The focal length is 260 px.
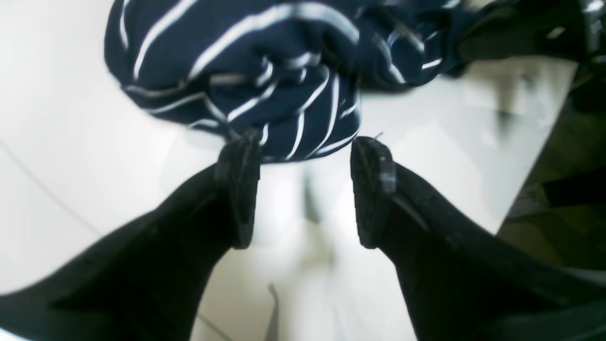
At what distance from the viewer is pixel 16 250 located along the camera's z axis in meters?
0.20

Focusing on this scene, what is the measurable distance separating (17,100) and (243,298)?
9.95 inches

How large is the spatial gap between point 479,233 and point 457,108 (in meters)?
0.22

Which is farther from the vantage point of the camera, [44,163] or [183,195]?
[44,163]

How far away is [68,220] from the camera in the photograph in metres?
0.20

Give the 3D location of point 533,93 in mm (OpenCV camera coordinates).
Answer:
(225, -79, 253)

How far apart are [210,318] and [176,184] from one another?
10.9 centimetres

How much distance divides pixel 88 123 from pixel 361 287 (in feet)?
0.87

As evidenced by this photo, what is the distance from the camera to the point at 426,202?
0.07 m

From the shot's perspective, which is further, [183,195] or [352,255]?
[352,255]

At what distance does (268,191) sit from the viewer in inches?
8.52

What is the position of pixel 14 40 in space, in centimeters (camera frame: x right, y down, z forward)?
(-26.0, -11.7, 22.0)

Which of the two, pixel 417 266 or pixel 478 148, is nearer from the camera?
pixel 417 266

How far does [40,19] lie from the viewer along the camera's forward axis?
0.740 feet

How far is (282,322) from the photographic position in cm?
20.2

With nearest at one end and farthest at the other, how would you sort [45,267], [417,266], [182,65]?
[417,266], [182,65], [45,267]

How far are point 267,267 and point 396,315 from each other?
111 mm

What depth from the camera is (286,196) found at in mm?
217

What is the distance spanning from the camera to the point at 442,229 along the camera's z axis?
63 mm

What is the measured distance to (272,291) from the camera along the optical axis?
0.20 metres

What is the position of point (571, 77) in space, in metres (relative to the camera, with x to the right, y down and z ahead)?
(0.268, -0.097, 0.257)

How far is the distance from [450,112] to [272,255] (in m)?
0.21

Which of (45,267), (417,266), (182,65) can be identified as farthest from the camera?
(45,267)
